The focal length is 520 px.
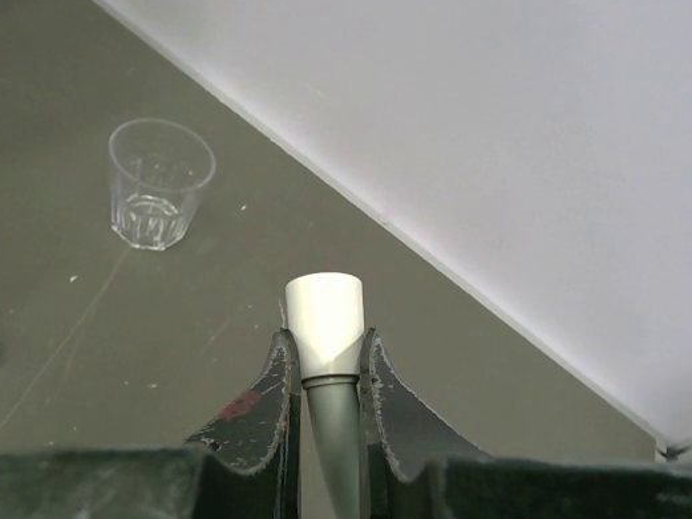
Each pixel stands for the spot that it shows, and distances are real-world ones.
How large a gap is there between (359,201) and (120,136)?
303mm

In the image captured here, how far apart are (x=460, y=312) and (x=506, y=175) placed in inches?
6.43

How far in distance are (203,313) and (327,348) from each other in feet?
1.133

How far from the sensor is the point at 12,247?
0.422 metres

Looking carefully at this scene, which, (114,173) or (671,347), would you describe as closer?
(114,173)

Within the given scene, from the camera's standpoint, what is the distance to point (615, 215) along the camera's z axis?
0.541 metres

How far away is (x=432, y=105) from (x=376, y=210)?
0.147m

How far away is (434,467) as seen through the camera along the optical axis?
3.6 centimetres

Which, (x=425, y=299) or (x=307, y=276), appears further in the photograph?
(x=425, y=299)

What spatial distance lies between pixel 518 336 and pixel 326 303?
53.7 centimetres

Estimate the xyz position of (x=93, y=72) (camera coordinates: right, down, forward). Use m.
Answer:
(-0.281, -0.209, 0.585)

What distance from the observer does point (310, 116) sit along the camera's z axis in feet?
2.124

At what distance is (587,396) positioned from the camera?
24.24 inches

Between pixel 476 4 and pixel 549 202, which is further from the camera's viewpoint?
pixel 549 202

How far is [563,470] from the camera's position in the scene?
1.39 inches

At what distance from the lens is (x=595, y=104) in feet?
1.623

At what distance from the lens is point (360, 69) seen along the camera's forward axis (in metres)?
0.586

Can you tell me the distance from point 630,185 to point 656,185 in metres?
0.023

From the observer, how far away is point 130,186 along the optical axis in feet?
1.372

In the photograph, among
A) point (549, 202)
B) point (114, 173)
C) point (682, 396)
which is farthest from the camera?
point (682, 396)

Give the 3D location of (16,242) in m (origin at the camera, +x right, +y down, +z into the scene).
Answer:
(-0.270, -0.014, 0.426)

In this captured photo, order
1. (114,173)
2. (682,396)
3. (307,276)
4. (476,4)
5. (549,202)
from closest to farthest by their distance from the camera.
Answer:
(307,276) < (114,173) < (476,4) < (549,202) < (682,396)

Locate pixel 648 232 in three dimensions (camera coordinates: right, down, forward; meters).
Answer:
(0.314, -0.028, 0.533)
